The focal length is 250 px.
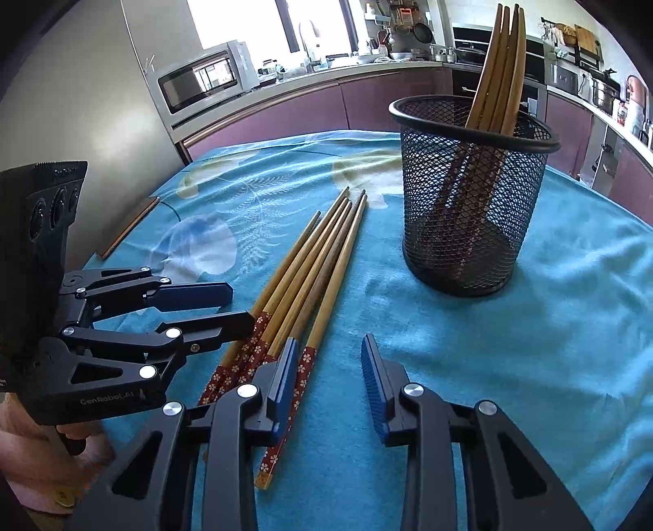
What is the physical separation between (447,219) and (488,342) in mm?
69

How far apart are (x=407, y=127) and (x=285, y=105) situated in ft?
2.933

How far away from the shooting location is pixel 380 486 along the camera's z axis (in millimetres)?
82

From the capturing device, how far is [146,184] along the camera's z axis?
18.40 inches

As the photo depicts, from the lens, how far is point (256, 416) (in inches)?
2.70

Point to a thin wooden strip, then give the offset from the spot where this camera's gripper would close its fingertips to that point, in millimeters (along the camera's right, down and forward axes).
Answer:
(131,226), offset (-329, -131, 187)

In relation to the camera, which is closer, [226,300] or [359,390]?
[359,390]

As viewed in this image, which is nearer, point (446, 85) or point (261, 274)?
point (261, 274)

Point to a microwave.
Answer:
(200, 78)

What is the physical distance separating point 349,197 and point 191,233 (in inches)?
6.91

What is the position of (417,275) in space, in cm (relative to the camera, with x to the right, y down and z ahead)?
(5.6, -0.5, 15.0)

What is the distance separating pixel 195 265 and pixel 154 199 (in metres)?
0.275

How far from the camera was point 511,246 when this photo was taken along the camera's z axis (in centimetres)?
10.6

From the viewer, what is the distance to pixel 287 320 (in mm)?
144

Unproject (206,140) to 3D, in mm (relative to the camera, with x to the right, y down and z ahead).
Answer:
(-368, -432, 607)

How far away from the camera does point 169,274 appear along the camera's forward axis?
0.207 metres

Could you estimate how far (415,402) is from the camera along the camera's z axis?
0.233 ft

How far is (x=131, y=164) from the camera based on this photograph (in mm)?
412
